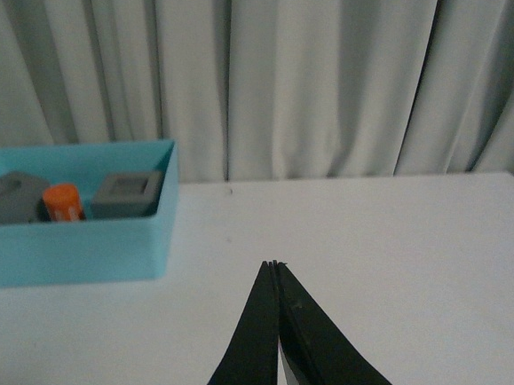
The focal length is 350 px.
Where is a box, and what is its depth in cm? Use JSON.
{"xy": [134, 256], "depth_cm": 44.5}
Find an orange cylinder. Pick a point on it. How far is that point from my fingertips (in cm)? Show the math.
Where the fingertips would meet: at (258, 269), depth ≈ 10.0 cm
Orange cylinder: at (61, 198), depth ≈ 49.4 cm
Forward = object depth - fingertip depth = 49.4 - 10.0 = 39.4 cm
Right of the fingertips ≈ -24.5 cm
Down from the fingertips ≈ -1.0 cm
Straight-line distance = √(forward² + right² + down²) = √(39.4² + (-24.5)² + (-1.0)²) = 46.4 cm
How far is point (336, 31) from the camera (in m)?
0.55
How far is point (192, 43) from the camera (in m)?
0.55
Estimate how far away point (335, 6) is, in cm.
52.7
